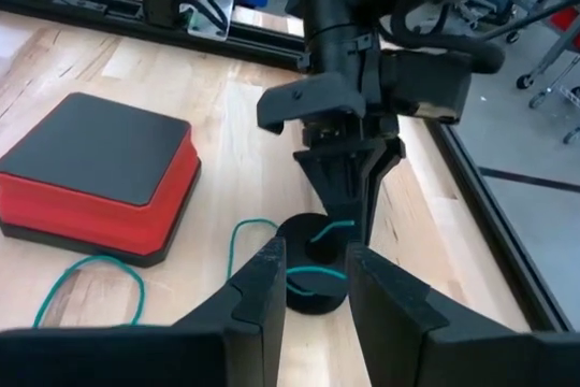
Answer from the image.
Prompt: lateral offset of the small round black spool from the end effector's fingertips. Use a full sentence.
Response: The left/right displacement of the small round black spool relative to the tool tip is 0.015 meters to the right.

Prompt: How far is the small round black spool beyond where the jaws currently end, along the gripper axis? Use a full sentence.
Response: The axial distance from the jaws to the small round black spool is 0.127 meters.

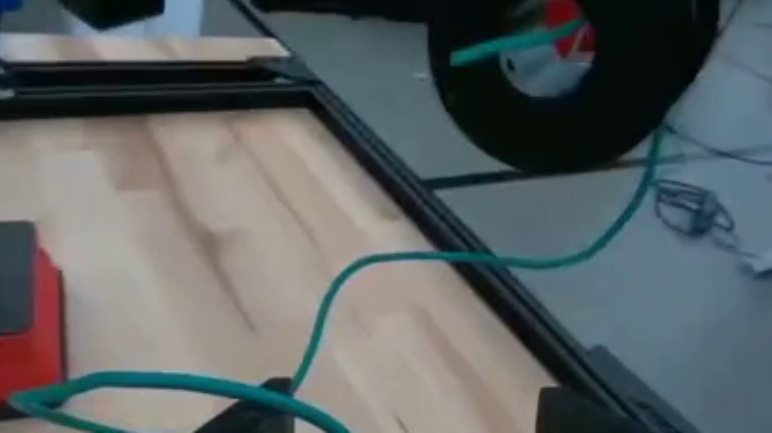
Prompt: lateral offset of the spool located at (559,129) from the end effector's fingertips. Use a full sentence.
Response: The left/right displacement of the spool relative to the tool tip is 0.041 meters to the right.

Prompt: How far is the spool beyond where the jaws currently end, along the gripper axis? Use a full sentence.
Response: The axial distance from the jaws to the spool is 0.070 meters.

